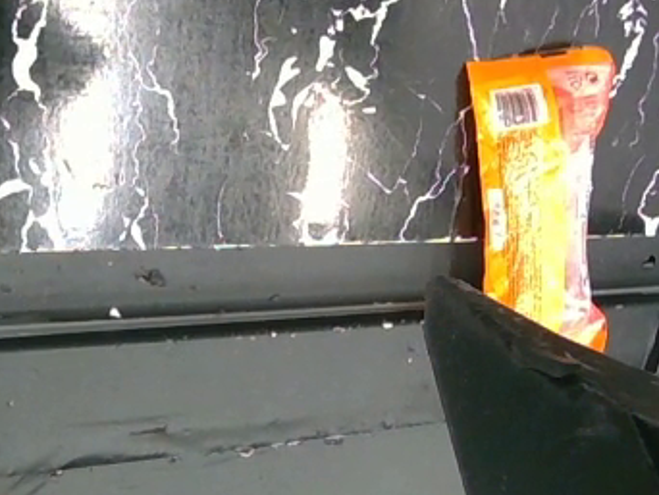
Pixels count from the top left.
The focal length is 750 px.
Q1. Report the point-to-point distance between point (228, 56) and point (548, 54).
[A] 7.7 centimeters
[B] 15.8 centimeters
A1. B

Q2. I'd like the distance from the camera to point (336, 197).
[A] 20.8 centimeters
[B] 96.7 centimeters
[C] 34.7 centimeters
[D] 57.9 centimeters
A2. C

Q3. please estimate depth for point (548, 54)
[A] 36.5 centimeters
[B] 21.9 centimeters
A3. A

Q4. Would you say point (386, 218) is behind point (228, 56), depth-wise, from the camera's view?
[A] No
[B] Yes
A4. B

Q5. Distance between point (336, 197) and point (386, 218) please
[A] 4.8 centimeters
[B] 1.3 centimeters
[C] 3.1 centimeters
[D] 2.0 centimeters
A5. C

Q6. What's the depth to point (64, 309)?
[A] 32.4 centimeters
[B] 71.0 centimeters
A6. A

Q7. What's the distance to point (530, 178) from the camera position?
[A] 36.5 centimeters
[B] 51.2 centimeters
A7. A

